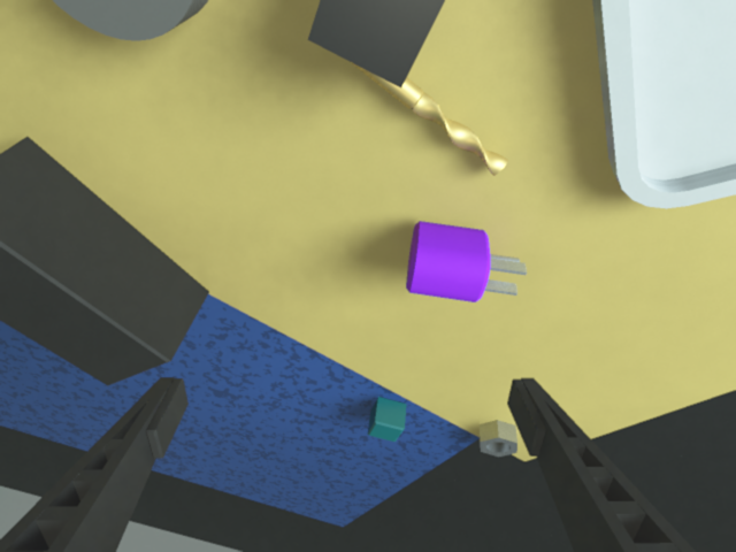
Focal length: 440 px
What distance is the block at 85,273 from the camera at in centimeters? 20.3 cm
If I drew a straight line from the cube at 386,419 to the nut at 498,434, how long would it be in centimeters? 7.9 cm
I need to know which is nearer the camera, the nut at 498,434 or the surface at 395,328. the surface at 395,328
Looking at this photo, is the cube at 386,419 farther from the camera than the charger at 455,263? yep
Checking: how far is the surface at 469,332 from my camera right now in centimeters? 25.6 cm
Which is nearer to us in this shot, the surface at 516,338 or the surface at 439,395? the surface at 516,338
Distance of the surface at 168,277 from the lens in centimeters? 23.9 cm
